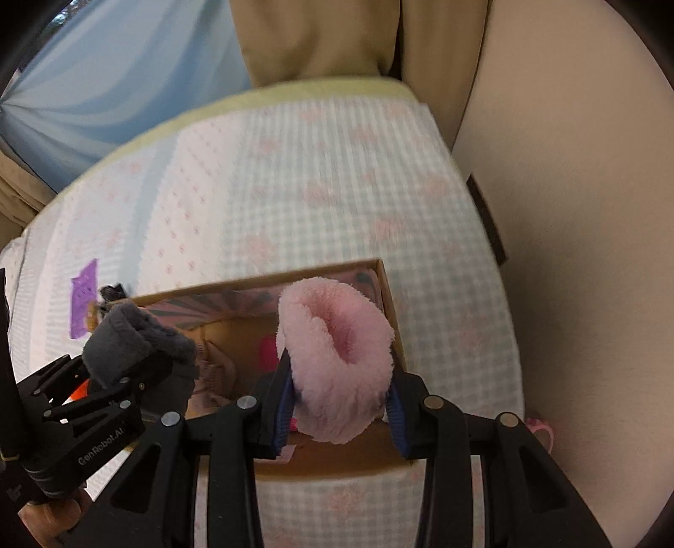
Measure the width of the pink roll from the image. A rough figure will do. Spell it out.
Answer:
Forty millimetres.
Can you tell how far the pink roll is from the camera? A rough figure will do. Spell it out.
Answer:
Ninety-seven millimetres.
